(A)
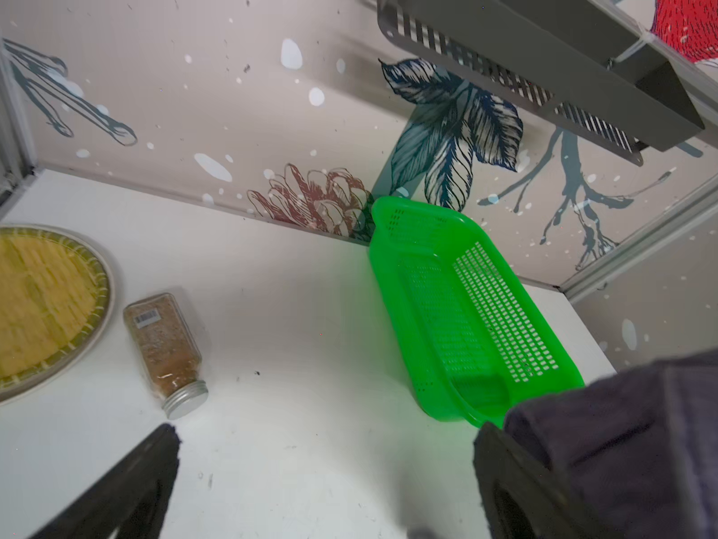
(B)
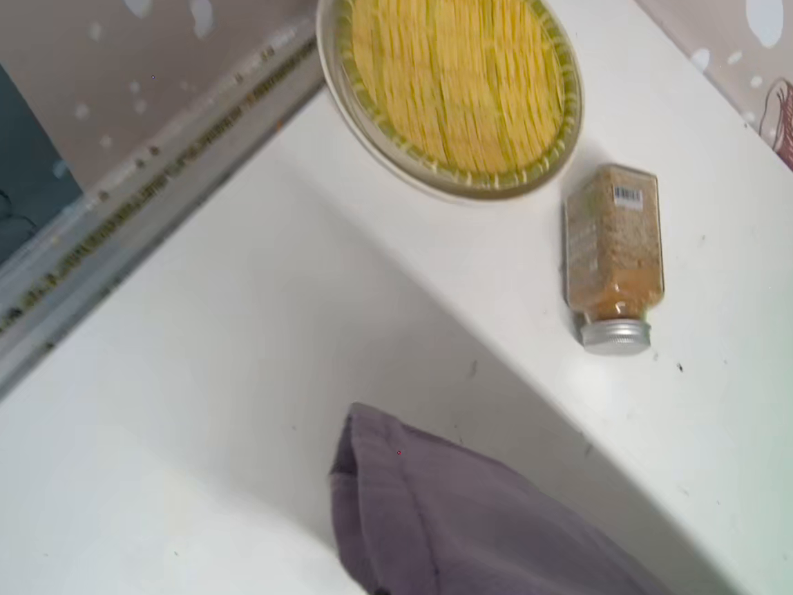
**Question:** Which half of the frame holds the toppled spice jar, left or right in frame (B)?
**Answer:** right

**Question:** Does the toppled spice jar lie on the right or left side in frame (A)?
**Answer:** left

